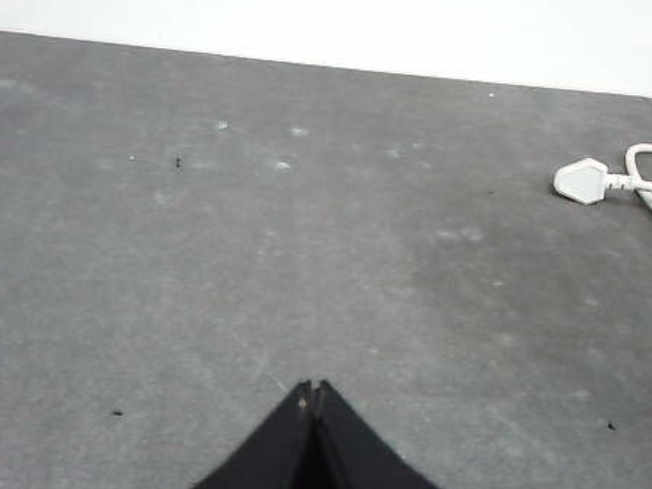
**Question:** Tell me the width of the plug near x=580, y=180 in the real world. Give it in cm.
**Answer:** 3.7cm

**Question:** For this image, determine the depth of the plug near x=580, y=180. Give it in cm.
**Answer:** 50.7cm

